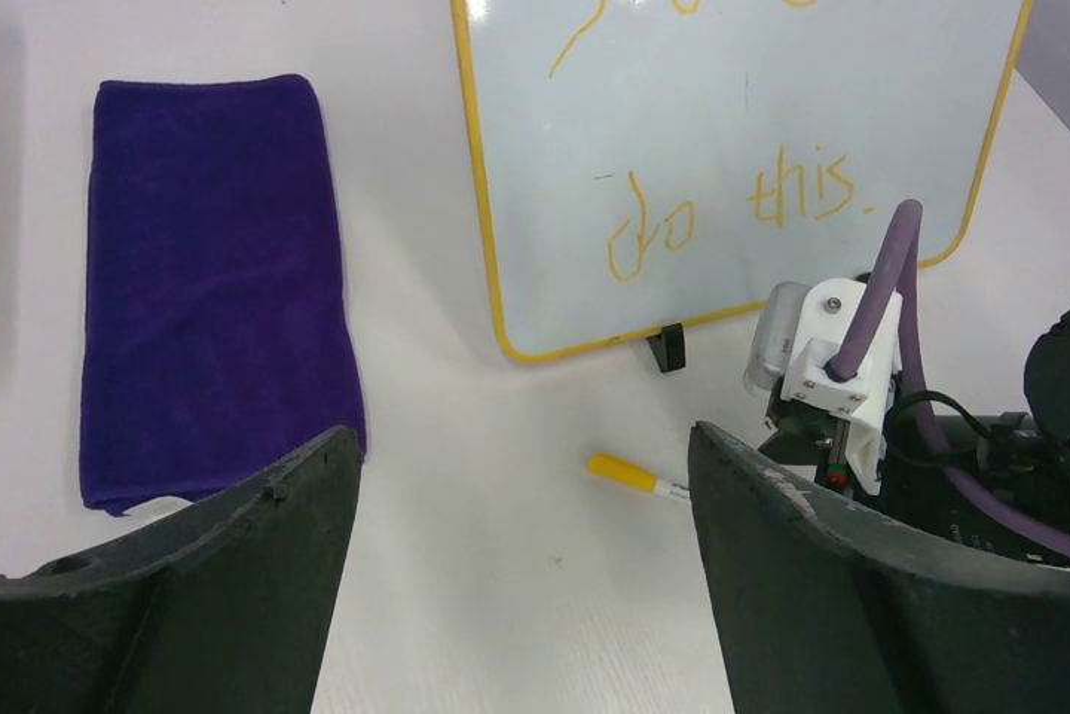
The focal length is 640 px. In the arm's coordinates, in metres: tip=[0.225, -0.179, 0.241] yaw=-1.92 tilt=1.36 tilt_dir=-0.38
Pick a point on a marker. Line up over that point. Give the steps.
Marker: at (605, 464)
Going straight down, the gripper lands at: (466, 585)
Error right in the image ≈ 0.080 m
Error up in the image ≈ 0.069 m
Image right, in the arm's axes = (cos(yaw), sin(yaw)) = (cos(-1.92), sin(-1.92)) = (-0.342, -0.940)
Image up, in the arm's axes = (-sin(yaw), cos(yaw)) = (0.940, -0.342)
Move = error right * image right + error up * image up = 0.080 * (-0.342, -0.940) + 0.069 * (0.940, -0.342) = (0.037, -0.099) m
Goal = tip + move = (0.225, -0.179) + (0.037, -0.099) = (0.262, -0.278) m
Distance to move = sqrt(0.037^2 + (-0.099)^2) = 0.106 m
Lined up before the move (within 0.02 m)? 0.106 >= 0.02, so no
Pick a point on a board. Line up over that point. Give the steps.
Board: at (706, 134)
Going straight down, the gripper lands at: (466, 585)
Error right in the image ≈ 0.117 m
Error up in the image ≈ 0.222 m
Image right, in the arm's axes = (cos(yaw), sin(yaw)) = (cos(-1.92), sin(-1.92)) = (-0.342, -0.940)
Image up, in the arm's axes = (-sin(yaw), cos(yaw)) = (0.940, -0.342)
Move = error right * image right + error up * image up = 0.117 * (-0.342, -0.940) + 0.222 * (0.940, -0.342) = (0.169, -0.186) m
Goal = tip + move = (0.225, -0.179) + (0.169, -0.186) = (0.394, -0.365) m
Distance to move = sqrt(0.169^2 + (-0.186)^2) = 0.251 m
Lined up before the move (within 0.02 m)? 0.251 >= 0.02, so no
